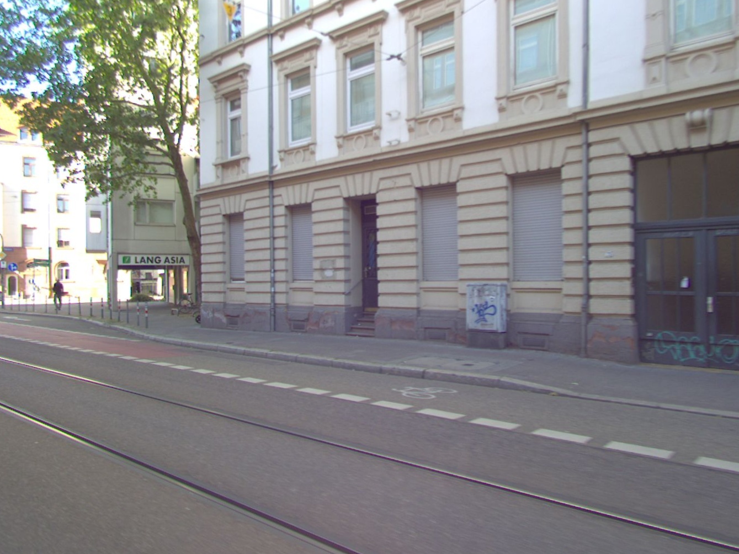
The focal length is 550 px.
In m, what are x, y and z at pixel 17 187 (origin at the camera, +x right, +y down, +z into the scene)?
(-35.97, -8.92, 55.60)

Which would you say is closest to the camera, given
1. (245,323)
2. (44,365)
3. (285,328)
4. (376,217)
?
(44,365)

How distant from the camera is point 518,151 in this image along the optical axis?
11082 millimetres

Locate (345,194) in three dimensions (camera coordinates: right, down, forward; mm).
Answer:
(-625, -2052, 14074)

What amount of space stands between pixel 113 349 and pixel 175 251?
19.8 meters

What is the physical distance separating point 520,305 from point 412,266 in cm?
269

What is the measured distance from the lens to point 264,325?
15.9 metres

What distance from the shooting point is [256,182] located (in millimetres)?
15934

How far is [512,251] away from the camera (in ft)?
37.0

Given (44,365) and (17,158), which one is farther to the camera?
(17,158)

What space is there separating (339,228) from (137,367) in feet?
20.2

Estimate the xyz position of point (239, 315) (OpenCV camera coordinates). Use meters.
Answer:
(-3.98, 1.13, 16.71)

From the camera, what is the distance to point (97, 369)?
9.74 m

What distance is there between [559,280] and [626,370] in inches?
86.6

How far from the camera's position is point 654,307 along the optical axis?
9674 mm

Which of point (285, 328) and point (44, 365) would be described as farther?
point (285, 328)

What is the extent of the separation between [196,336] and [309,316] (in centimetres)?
344

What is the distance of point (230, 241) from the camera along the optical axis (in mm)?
17484

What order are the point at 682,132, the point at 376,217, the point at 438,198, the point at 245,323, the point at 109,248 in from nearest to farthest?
1. the point at 682,132
2. the point at 438,198
3. the point at 376,217
4. the point at 245,323
5. the point at 109,248

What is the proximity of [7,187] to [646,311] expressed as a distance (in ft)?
205

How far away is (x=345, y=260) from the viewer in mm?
14120

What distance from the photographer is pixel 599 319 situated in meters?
10.0

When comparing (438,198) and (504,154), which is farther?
(438,198)
